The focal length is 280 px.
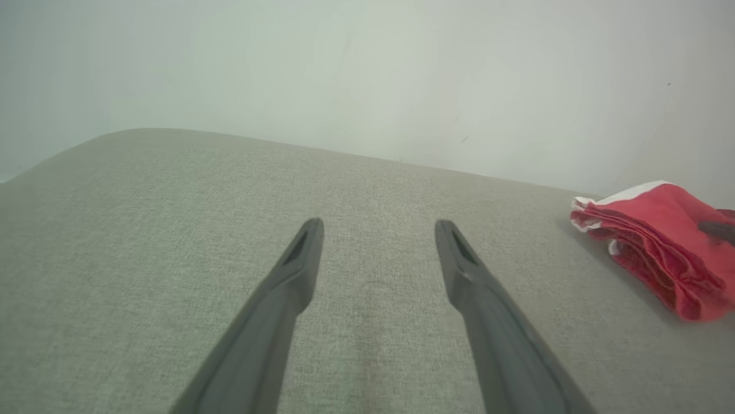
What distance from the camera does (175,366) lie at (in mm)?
139

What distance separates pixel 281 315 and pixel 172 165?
29.9cm

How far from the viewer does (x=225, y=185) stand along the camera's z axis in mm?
271

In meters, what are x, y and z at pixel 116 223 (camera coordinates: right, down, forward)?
(-0.196, 0.019, 0.211)

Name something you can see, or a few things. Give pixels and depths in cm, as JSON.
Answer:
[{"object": "garment", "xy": [660, 242], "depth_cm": 22.5}, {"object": "pale wall", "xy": [368, 68], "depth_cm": 50.6}]

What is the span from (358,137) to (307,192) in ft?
1.042

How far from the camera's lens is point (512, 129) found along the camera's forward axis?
1.891 feet

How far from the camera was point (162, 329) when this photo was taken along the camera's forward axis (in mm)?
152

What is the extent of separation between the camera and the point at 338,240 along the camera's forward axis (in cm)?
22.9

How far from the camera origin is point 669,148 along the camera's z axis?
61.1 cm

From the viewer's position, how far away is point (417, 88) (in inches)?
20.76

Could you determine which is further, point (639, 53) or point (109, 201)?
point (639, 53)

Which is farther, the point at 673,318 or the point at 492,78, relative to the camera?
the point at 492,78

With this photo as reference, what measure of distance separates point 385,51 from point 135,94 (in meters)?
0.476

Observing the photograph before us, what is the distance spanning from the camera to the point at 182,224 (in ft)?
0.718

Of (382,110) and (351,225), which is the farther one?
(382,110)

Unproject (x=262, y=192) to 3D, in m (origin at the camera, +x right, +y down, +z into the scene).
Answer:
(-0.101, -0.006, 0.271)

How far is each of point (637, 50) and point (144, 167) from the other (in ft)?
2.671
